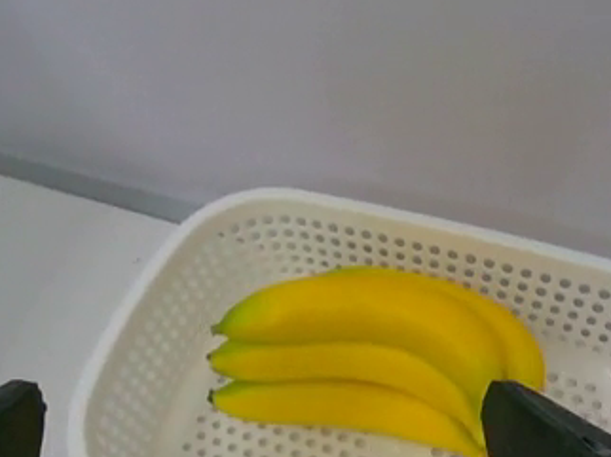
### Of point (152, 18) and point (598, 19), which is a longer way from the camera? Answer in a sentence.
Out of point (152, 18) and point (598, 19), the one further from the camera is point (152, 18).

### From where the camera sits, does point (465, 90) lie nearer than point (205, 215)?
yes

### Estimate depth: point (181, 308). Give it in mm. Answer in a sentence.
Relative to the camera, point (181, 308) sits at a depth of 498 mm.

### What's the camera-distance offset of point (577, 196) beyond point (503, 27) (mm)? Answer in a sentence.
The depth of point (577, 196) minus the depth of point (503, 27) comes out to 64 mm.

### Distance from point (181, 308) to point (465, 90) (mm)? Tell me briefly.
The 3D distance between point (465, 90) and point (181, 308) comes to 229 mm.

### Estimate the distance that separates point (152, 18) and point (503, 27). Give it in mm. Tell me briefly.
Point (152, 18) and point (503, 27) are 220 mm apart.

